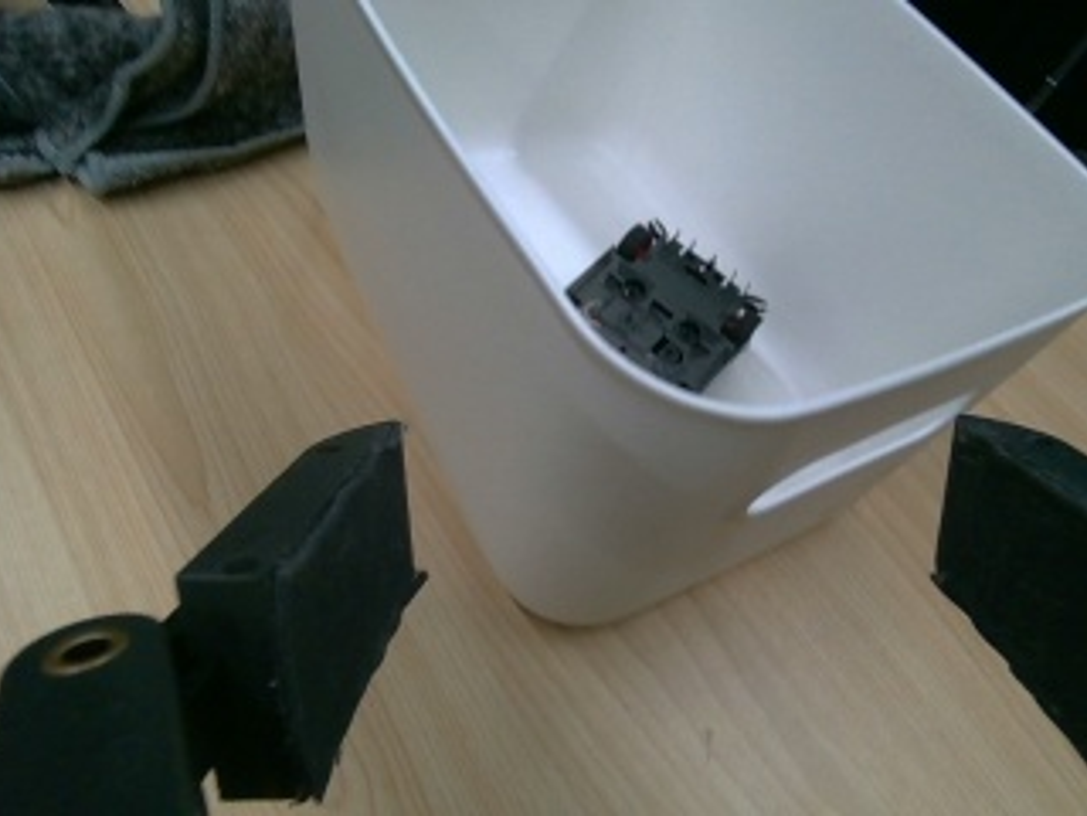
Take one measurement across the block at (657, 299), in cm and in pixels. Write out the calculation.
True span ~ 6.7 cm
Opposite edges: (605, 255), (729, 360)
Span in the image = sqrt((729 - 605)**2 + (360 - 255)**2) = 162 px
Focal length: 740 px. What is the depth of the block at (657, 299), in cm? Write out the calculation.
Depth = focal length * true span / span in the image = 740 * 6.7 / 162 = 30.6 cm
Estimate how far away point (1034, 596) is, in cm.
7.9
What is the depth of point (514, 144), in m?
0.380
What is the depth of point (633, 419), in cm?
14.7
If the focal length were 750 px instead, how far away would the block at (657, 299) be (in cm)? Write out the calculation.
Depth = focal length * true span / span in the image = 750 * 6.7 / 162 = 31.0 cm
